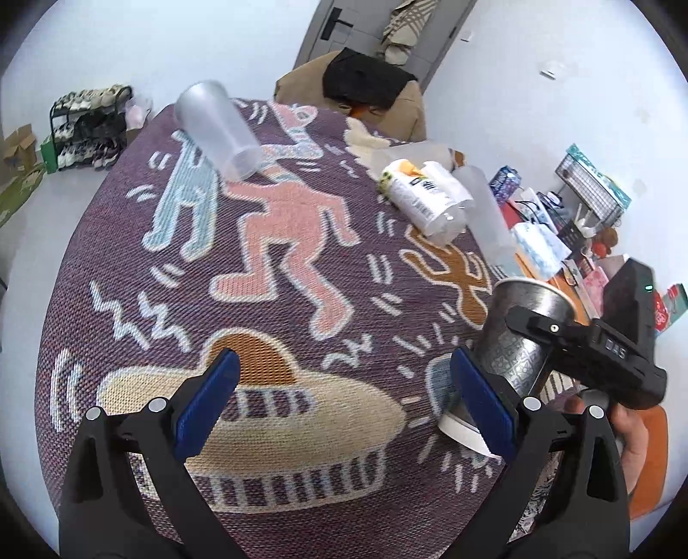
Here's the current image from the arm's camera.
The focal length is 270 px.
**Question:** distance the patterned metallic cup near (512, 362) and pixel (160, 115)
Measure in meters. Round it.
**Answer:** approx 0.54 m

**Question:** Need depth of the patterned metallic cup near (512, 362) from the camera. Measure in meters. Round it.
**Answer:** 0.16 m or so.

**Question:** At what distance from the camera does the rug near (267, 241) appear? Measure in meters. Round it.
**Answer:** It's 0.25 m away.

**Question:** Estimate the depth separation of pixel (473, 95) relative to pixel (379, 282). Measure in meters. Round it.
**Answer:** My estimate is 0.85 m.

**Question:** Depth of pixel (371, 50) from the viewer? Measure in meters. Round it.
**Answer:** It's 1.19 m away.

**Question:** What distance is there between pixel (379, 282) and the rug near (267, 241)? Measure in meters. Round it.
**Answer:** About 0.12 m.

